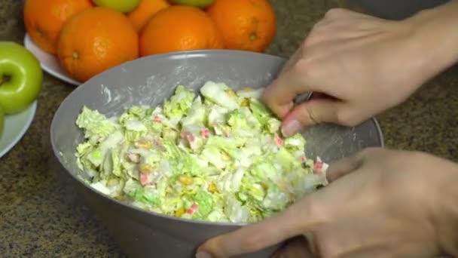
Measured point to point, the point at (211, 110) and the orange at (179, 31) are 9.4 cm apart.
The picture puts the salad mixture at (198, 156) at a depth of 83.8 cm.
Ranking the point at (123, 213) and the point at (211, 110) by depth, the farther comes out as the point at (211, 110).
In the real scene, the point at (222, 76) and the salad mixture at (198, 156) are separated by 9.7 cm, point to point.
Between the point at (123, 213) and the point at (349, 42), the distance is 22.6 cm.
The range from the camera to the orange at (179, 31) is 93.4 cm.
